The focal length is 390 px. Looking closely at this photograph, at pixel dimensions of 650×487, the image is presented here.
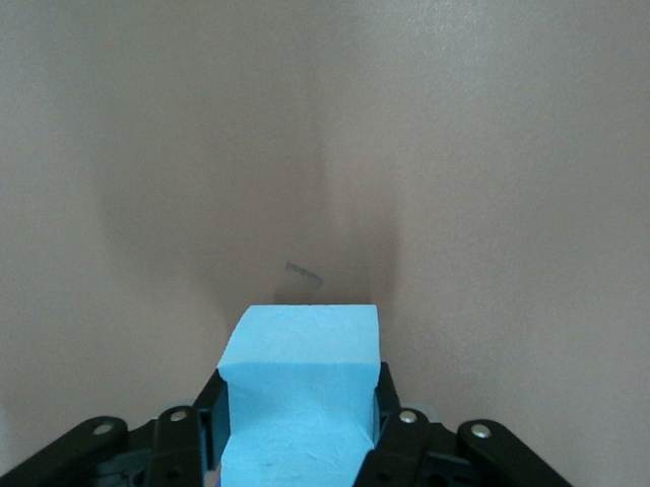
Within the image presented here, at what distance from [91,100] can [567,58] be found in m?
0.226

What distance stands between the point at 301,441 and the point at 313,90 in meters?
0.150

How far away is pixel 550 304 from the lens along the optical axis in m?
0.188

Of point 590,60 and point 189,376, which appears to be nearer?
point 590,60

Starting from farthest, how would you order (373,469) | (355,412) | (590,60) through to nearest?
(590,60) > (355,412) > (373,469)

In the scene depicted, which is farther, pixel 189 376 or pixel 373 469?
pixel 189 376

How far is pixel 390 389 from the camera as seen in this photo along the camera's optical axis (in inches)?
5.33

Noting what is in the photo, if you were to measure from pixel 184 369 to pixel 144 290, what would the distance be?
0.153ft

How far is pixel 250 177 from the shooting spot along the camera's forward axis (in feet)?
0.632

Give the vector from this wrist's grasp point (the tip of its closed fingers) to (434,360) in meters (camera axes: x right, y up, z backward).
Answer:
(0.063, 0.006, -0.032)

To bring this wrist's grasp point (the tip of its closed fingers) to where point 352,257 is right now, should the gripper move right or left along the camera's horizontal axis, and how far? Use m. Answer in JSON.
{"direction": "right", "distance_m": 0.022}

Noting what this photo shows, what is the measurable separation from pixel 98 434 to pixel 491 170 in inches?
7.10

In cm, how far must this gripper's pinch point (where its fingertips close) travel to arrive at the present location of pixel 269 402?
3.1

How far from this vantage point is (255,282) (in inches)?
7.82

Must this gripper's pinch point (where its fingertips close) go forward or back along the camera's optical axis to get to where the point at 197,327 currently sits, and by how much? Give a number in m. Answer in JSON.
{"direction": "forward", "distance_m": 0.040}

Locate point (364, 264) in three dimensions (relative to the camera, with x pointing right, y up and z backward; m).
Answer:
(0.018, -0.008, -0.193)

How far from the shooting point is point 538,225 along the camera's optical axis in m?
0.185

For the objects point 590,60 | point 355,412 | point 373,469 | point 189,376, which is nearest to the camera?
point 373,469

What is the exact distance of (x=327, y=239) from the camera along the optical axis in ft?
0.634

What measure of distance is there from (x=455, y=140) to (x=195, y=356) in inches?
6.67

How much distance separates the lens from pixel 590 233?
0.183 meters

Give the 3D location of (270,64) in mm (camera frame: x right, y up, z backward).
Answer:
(-27, 87, -185)

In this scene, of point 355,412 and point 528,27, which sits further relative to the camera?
point 528,27

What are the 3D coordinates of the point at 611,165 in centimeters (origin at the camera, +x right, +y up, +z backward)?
(13.0, 3.8, -17.9)

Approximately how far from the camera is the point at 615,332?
18.8 cm

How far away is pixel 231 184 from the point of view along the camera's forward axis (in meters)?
0.194

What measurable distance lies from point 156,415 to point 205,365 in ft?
0.134
